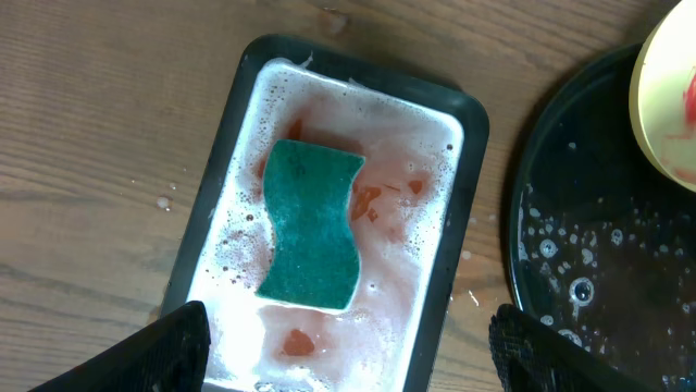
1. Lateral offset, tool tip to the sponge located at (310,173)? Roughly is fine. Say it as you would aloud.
left: thirty millimetres
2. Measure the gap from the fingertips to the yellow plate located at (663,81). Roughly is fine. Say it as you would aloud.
three hundred sixty-six millimetres
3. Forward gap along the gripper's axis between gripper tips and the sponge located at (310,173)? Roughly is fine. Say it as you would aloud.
one hundred eighty-two millimetres
